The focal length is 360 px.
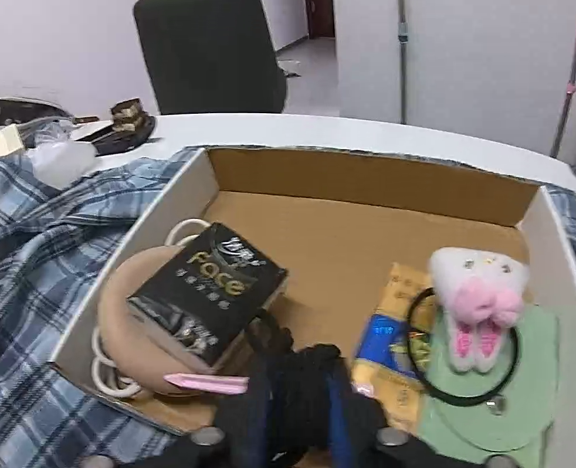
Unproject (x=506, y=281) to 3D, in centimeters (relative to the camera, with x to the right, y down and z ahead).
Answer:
(8.6, 1.6, 12.2)

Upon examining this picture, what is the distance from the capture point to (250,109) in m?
1.100

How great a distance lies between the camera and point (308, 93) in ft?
8.294

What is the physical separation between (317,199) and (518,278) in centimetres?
15.7

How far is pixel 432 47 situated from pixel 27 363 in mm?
1316

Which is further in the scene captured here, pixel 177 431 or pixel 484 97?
pixel 484 97

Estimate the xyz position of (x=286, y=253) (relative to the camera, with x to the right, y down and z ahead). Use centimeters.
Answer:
(-0.1, 1.2, 22.4)

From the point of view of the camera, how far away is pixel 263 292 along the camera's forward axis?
162 mm

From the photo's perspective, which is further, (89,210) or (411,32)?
(411,32)

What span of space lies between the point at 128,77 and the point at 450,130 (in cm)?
172.1

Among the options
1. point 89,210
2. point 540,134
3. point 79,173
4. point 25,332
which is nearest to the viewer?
point 25,332

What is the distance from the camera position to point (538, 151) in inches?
42.53

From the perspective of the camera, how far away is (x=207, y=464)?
0.067 m

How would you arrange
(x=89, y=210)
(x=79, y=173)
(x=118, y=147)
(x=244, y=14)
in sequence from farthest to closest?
1. (x=244, y=14)
2. (x=118, y=147)
3. (x=79, y=173)
4. (x=89, y=210)

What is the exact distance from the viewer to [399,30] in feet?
3.466

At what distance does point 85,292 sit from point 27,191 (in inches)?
5.46

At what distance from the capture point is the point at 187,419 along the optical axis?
0.150m

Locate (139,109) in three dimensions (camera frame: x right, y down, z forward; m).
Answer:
(-0.191, -0.166, 0.423)

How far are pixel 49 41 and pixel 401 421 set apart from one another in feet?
6.393

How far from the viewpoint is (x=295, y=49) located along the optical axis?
11.569 feet

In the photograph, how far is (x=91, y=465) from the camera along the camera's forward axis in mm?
58

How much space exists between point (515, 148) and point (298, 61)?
10.646 ft
